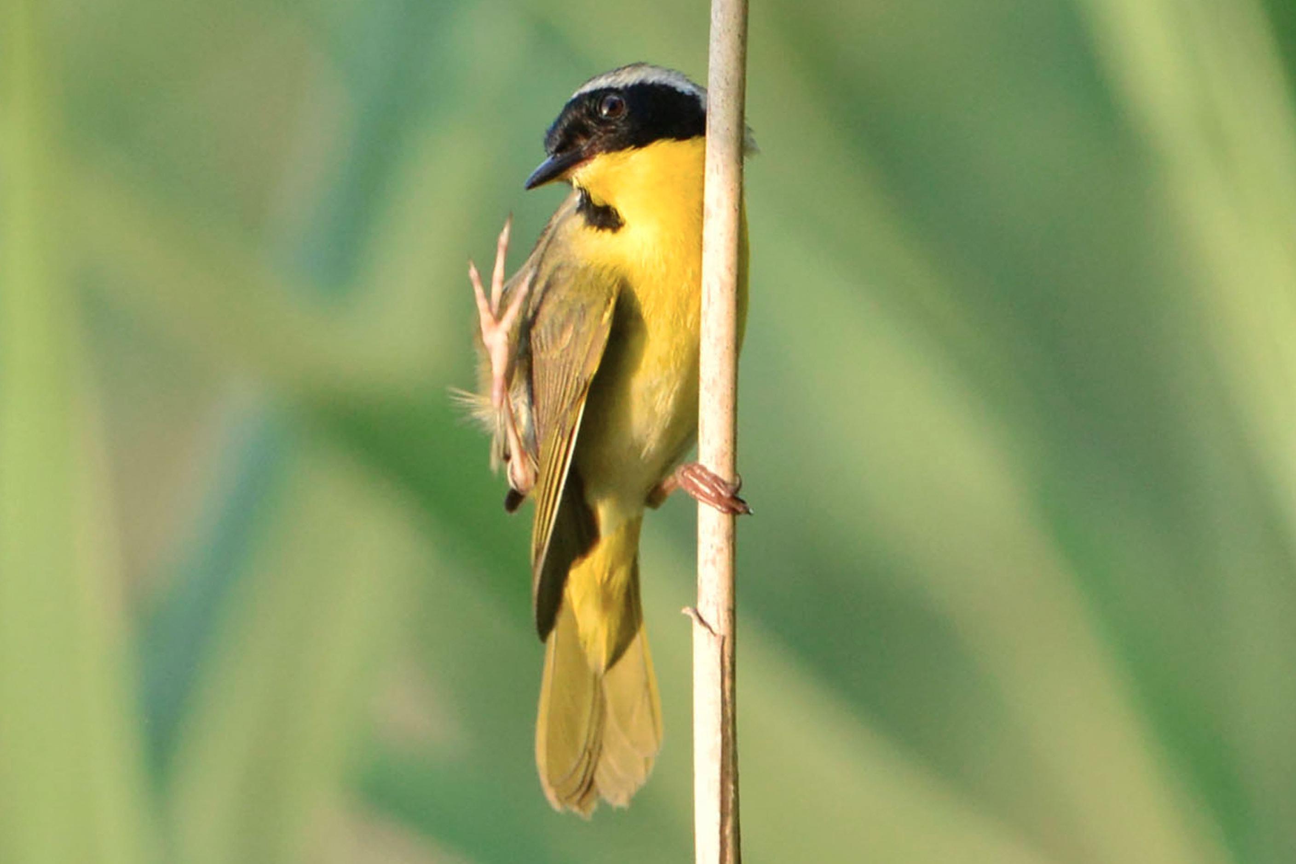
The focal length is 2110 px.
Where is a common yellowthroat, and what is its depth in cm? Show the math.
Location: (604, 406)
Edge pixels: (578, 810), (619, 69)
Size in pixels = √((619 - 578)² + (810 - 69)²) = 742 px
Physical size ≈ 10.7 cm
Depth = focal length × physical size / size in pixels = 2110 × 10.7 / 742 = 30.4 cm
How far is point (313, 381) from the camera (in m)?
0.272
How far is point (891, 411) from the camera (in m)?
0.278
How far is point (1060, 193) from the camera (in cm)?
31.5
